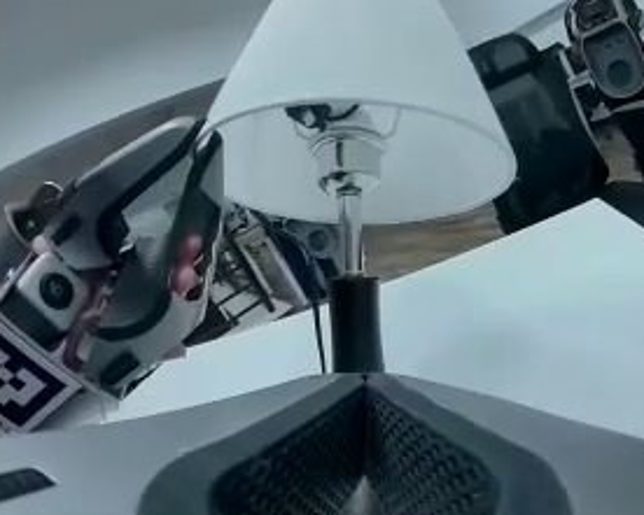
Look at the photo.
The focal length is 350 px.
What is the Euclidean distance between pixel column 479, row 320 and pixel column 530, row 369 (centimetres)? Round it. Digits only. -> 10
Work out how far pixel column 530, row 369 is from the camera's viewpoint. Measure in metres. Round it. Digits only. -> 0.25
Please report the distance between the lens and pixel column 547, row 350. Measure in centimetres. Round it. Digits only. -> 26
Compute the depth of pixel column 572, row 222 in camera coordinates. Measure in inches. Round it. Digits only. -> 16
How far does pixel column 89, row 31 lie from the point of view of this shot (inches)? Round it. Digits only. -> 102
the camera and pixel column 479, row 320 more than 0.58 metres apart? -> Nope.
